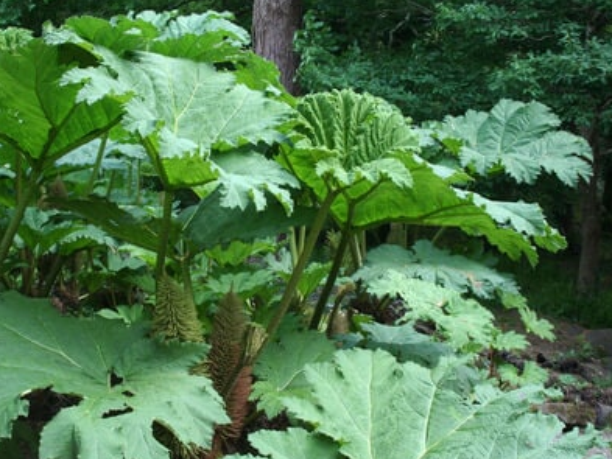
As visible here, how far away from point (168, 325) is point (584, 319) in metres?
7.59

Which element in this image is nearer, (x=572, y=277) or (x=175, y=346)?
(x=175, y=346)

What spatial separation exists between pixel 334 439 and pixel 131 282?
136 centimetres

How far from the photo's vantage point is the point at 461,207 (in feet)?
11.6

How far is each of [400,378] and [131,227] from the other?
106 cm

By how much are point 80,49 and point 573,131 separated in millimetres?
7178

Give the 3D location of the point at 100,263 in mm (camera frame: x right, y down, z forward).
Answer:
(-986, 164, 4522)

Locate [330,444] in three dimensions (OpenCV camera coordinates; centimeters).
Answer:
(8, 65, 287)

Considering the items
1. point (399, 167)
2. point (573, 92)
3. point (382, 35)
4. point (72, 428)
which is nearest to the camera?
point (72, 428)

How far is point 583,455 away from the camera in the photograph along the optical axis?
2896 millimetres

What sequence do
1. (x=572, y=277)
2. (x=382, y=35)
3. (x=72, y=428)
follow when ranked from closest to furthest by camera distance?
(x=72, y=428) < (x=382, y=35) < (x=572, y=277)

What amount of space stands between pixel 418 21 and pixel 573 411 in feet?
16.4

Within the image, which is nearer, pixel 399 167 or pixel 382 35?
pixel 399 167

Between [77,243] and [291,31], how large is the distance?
6.42 m

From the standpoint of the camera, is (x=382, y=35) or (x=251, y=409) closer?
(x=251, y=409)

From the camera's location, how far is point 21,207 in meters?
3.15

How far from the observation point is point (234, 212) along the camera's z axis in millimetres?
3325

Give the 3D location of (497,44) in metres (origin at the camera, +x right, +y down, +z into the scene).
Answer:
(1.73, -1.67, 8.73)

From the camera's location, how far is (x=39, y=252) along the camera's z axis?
11.9 feet

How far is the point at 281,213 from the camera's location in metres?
3.33

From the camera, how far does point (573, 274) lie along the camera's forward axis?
11907 mm

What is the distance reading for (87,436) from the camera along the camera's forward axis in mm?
2545

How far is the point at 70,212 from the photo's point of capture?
354 centimetres
